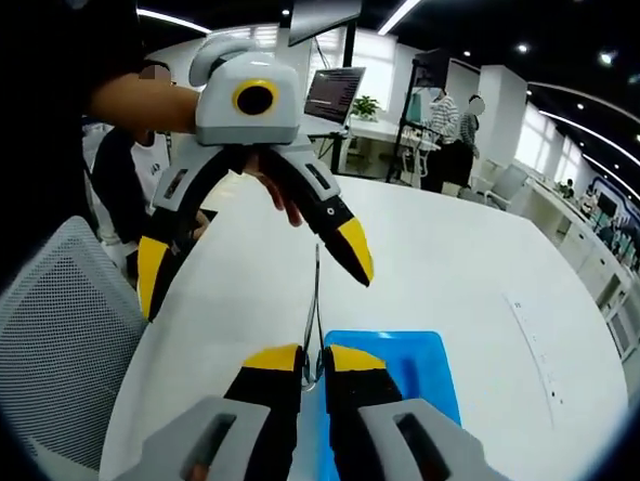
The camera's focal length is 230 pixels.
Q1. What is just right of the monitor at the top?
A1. It is a green leafy plant.

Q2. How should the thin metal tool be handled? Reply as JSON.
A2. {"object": "thin metal tool", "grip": "firm but gentle", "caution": "keep the pointed tip away from people"}

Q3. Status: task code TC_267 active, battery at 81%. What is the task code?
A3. The task code is TC_267.

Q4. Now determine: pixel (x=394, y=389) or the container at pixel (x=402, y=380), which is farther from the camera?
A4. The container at pixel (x=402, y=380).

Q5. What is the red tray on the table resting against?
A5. The tray is blue, not red.

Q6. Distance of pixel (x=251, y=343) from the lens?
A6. 22.7cm.

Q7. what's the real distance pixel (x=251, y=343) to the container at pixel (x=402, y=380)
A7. 17.2cm.

